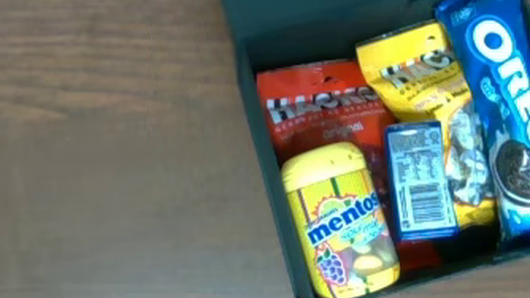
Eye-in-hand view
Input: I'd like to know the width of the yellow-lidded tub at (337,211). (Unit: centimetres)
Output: 5 cm
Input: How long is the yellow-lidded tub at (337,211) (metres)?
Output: 0.09 m
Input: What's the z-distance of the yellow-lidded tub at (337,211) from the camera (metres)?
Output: 0.31 m
